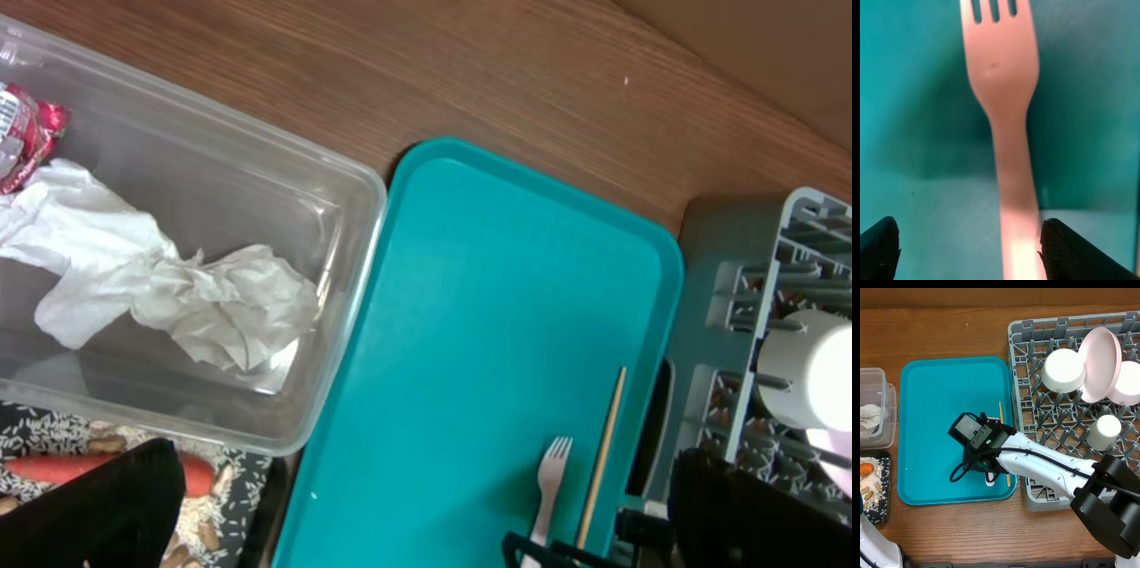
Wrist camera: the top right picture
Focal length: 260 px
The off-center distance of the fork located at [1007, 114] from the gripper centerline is 0.6 inches to the right.
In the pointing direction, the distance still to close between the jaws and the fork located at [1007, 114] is 0.9 inches.
